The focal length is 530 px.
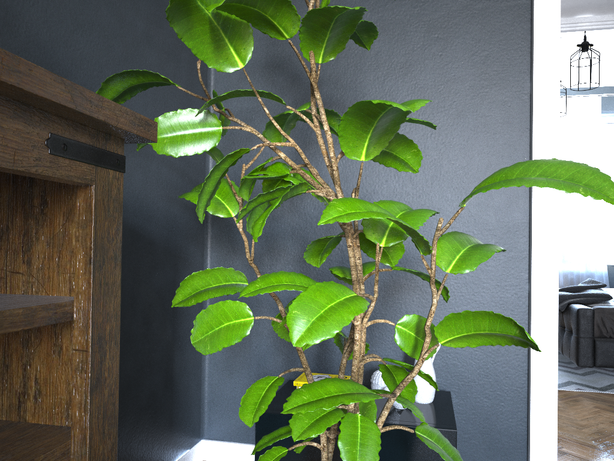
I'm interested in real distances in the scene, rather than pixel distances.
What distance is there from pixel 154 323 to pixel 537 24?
1853 mm

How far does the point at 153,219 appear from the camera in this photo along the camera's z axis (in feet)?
6.31

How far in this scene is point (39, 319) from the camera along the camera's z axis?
0.81m

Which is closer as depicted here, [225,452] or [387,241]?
[387,241]

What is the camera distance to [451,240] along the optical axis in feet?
3.99

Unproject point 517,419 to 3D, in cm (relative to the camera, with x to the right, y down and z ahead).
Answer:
(83, 71, 209)

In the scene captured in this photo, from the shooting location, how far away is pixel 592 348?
3618 millimetres

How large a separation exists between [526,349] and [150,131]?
5.66 ft

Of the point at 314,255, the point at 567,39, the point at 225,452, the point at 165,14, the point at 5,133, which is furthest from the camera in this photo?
the point at 567,39

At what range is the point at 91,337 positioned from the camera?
0.88 meters

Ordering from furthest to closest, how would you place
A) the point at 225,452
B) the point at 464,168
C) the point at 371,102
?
the point at 225,452, the point at 464,168, the point at 371,102

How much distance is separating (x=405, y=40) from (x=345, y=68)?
0.27 m

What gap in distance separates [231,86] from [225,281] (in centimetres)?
124

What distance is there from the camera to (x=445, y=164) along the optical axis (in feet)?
7.12

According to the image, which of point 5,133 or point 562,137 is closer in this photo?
point 5,133

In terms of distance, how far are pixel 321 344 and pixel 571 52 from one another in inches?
189

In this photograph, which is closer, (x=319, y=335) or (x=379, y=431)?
(x=319, y=335)

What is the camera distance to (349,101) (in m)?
2.26

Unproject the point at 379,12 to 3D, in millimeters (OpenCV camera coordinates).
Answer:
(305, -955, 2243)

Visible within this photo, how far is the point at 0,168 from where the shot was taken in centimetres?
70

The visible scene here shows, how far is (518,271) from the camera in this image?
2.10 metres

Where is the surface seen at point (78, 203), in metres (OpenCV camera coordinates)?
(-0.38, -0.06, 0.89)

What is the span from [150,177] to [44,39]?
623 mm
